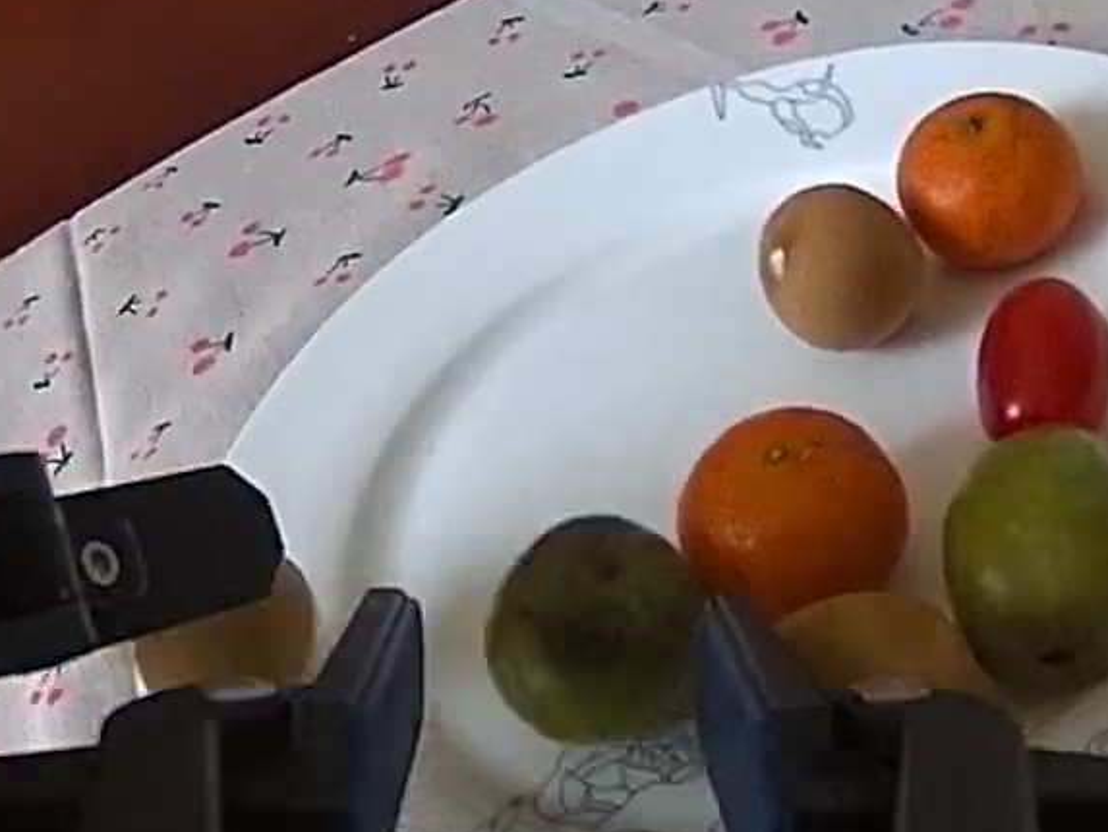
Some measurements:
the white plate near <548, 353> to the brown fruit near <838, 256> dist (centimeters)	6.7
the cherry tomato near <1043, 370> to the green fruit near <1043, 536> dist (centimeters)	3.9
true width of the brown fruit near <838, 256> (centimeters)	2.8
